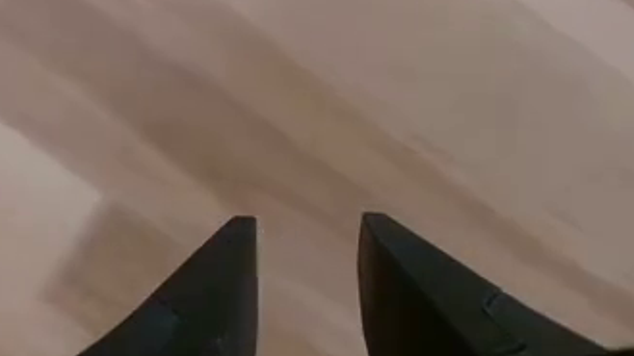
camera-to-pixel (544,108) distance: 5.6 inches
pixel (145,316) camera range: 2.7 inches
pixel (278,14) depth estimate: 5.3 inches
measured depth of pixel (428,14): 5.4 inches
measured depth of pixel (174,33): 5.3 inches
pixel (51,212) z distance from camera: 5.7 inches
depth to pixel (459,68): 5.5 inches
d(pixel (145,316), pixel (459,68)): 3.7 inches
